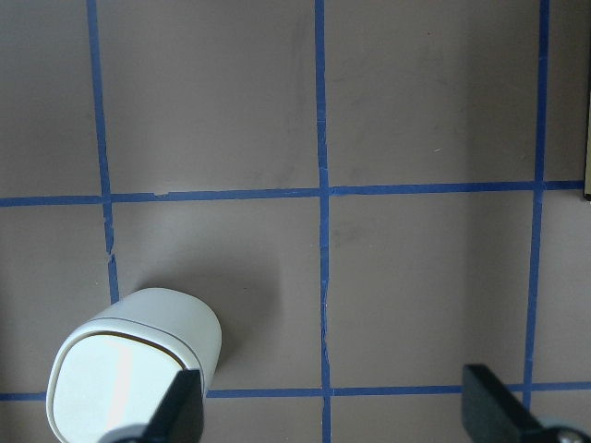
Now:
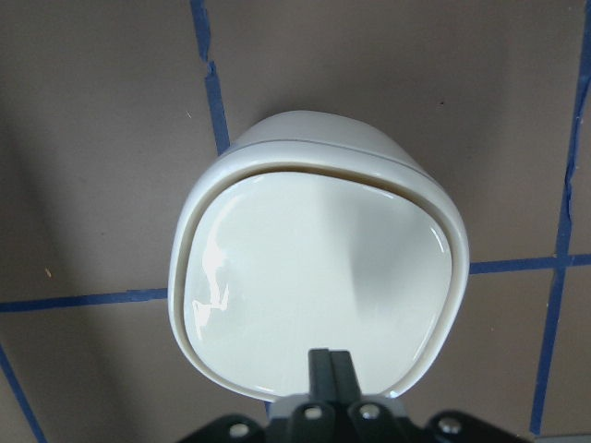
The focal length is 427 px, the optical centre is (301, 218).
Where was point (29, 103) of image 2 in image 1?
[1, 267]
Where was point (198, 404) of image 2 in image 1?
out of view
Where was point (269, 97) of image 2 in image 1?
[144, 277]
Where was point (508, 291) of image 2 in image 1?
[295, 410]
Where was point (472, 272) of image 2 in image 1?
[266, 395]
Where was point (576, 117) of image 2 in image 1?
[323, 303]
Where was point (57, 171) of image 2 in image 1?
[10, 308]
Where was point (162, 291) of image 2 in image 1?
hidden
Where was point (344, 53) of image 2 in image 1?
[188, 257]
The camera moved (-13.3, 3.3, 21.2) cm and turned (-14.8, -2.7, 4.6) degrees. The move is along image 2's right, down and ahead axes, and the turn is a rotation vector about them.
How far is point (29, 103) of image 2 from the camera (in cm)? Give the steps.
Match in image 1: (1, 267)
Lens distortion: small
Without the rotation = (1, 267) rotated by (14.8, 2.7, -4.6) degrees = (31, 179)
Parallax in y = 179 - 103 = 76 px
Pixels from centre = 179 - 218 = -39 px
Depth = (focal length × move down - pixels from centre × move ahead) / parallax = (427 × 3.3 - (-39) × 21.2) / 76 = (1409.1 - (-826.8)) / 76 = 2235.9 / 76 = 29.4 cm
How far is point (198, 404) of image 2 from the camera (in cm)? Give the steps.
Match in image 1: out of view, so can't triangulate
Estimated depth ≈ 39.7 cm
